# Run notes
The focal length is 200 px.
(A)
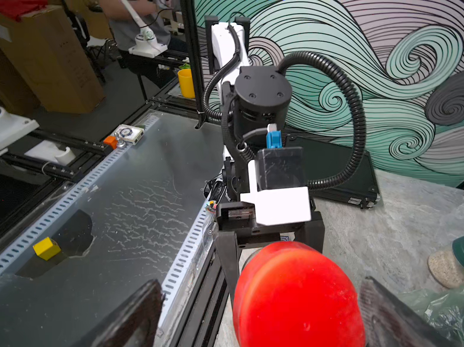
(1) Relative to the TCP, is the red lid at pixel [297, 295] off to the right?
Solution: yes
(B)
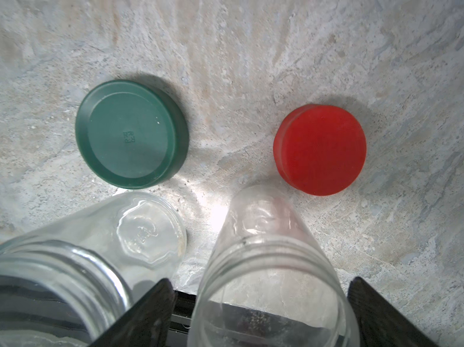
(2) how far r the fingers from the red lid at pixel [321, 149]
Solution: 10.1 centimetres
